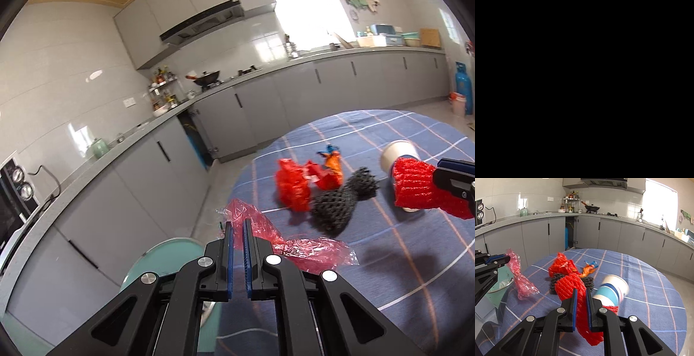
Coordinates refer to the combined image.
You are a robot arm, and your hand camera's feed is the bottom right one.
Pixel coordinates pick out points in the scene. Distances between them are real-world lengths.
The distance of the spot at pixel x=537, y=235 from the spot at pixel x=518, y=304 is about 100 cm.
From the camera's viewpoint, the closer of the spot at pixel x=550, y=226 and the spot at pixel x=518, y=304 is the spot at pixel x=518, y=304.
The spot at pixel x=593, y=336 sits 9 cm from the camera.
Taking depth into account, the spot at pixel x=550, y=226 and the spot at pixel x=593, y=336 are 129 cm apart.
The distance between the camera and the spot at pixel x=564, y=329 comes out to 6 cm.
